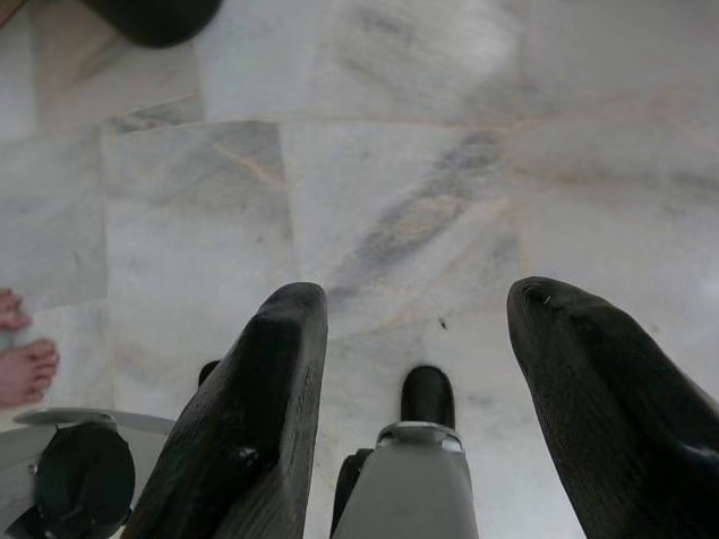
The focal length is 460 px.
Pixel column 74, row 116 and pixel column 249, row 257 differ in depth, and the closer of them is pixel column 249, row 257.
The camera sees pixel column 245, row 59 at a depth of 0.792 m.
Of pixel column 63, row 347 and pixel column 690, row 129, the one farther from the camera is pixel column 63, row 347.
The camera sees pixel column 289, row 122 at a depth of 0.744 m.
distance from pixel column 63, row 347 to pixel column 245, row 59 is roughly 0.576 m
